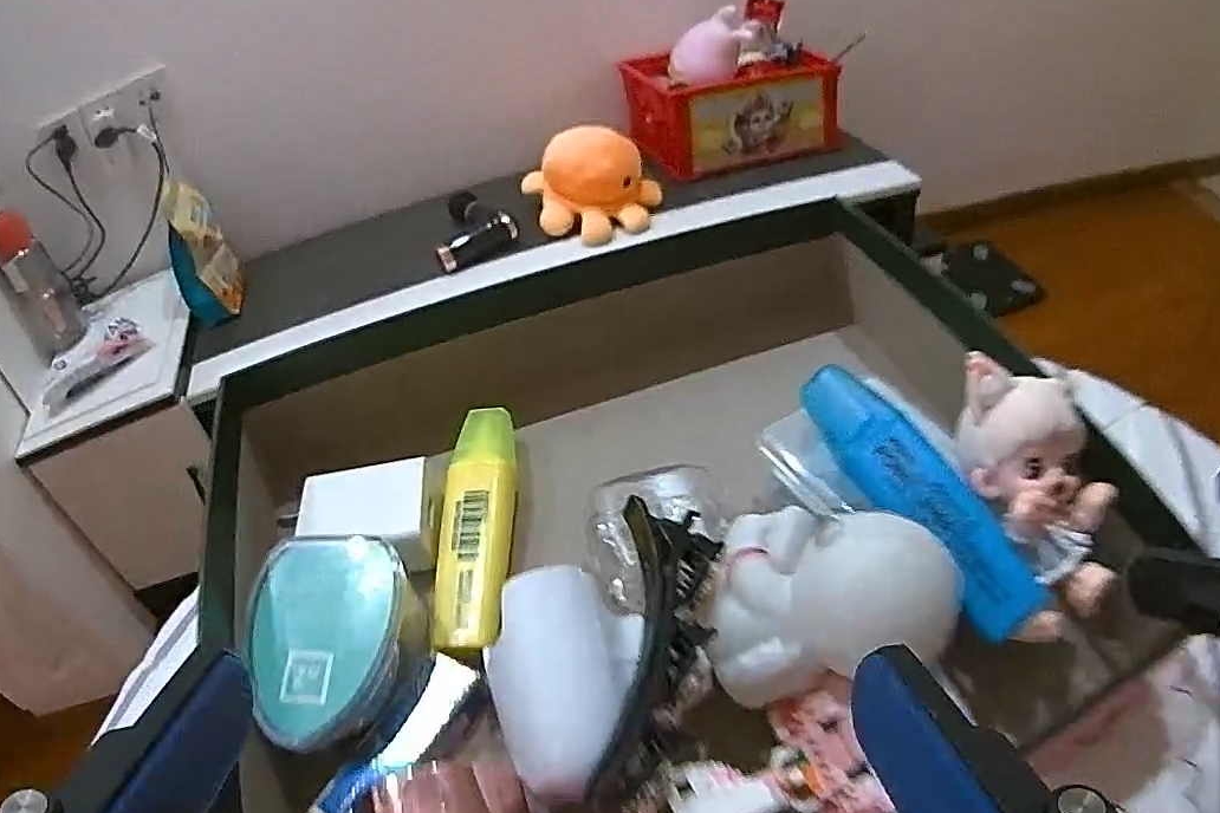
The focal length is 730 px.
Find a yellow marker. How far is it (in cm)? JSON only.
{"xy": [480, 482], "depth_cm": 26.1}
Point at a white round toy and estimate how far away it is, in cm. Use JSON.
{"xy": [809, 594], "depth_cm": 16.4}
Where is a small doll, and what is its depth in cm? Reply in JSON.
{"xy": [1019, 429], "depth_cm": 17.0}
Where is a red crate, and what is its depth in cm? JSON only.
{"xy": [763, 115], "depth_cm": 104.6}
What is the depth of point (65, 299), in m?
1.016
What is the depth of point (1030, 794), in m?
0.067
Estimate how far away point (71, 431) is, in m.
0.866
